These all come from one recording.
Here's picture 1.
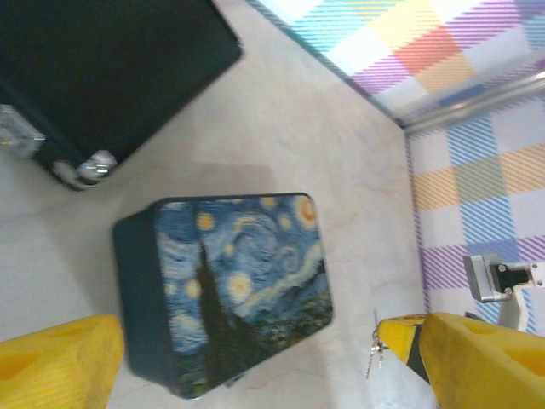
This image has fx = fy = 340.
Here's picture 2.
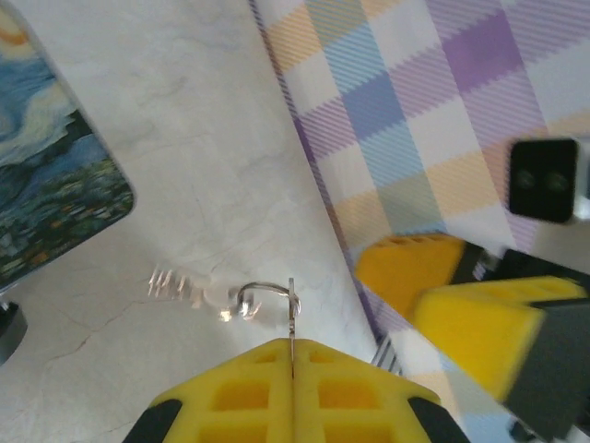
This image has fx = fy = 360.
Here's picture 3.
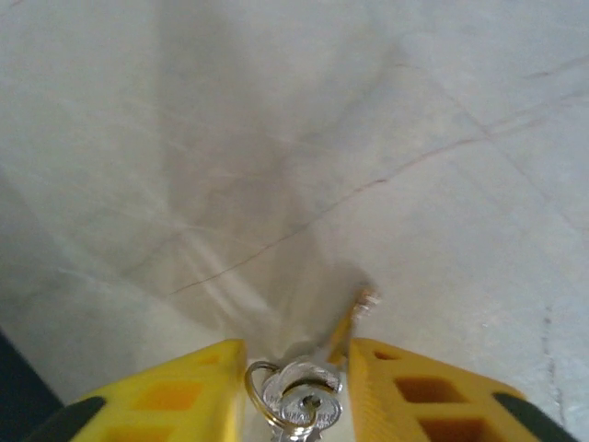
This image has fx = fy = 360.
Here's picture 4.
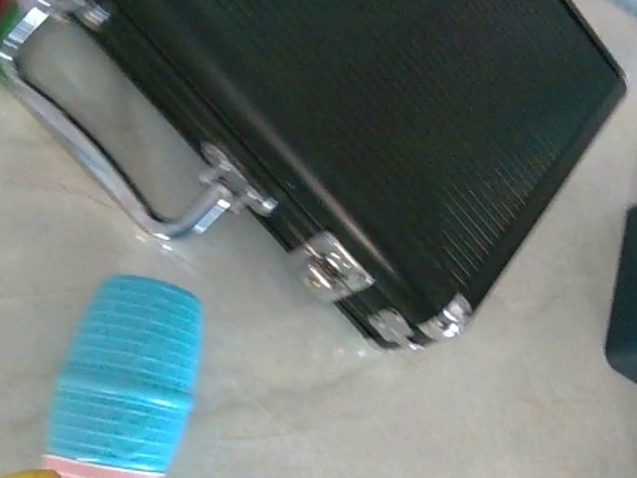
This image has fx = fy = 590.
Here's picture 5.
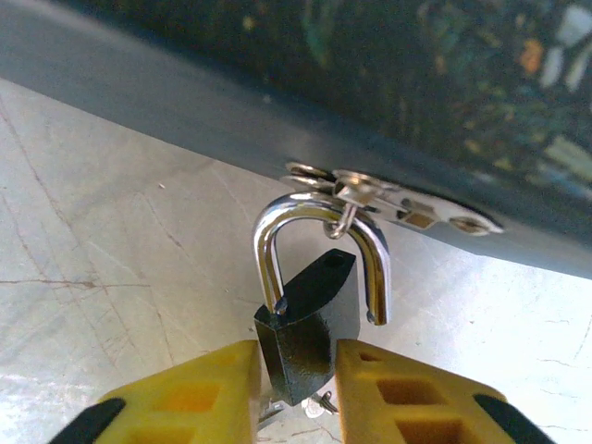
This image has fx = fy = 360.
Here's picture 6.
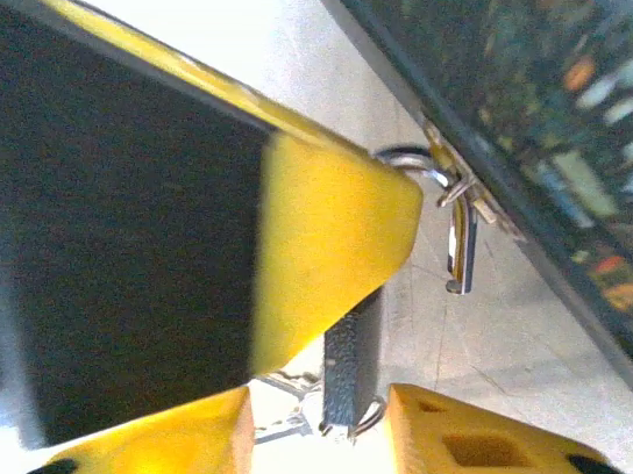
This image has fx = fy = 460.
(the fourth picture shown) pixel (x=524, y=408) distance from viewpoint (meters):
0.302
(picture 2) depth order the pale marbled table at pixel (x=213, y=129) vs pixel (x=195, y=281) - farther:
pale marbled table at pixel (x=213, y=129)
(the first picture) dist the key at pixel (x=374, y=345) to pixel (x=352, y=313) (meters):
0.163
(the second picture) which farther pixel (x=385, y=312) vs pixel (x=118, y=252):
pixel (x=385, y=312)
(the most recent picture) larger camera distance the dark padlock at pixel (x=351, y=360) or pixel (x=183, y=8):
pixel (x=183, y=8)
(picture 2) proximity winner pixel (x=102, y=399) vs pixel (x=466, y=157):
pixel (x=102, y=399)
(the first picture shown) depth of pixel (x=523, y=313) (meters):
0.265
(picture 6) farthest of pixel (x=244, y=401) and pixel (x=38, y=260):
pixel (x=244, y=401)
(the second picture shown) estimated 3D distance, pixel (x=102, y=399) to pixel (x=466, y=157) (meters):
0.567
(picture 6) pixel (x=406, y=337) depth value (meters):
0.129
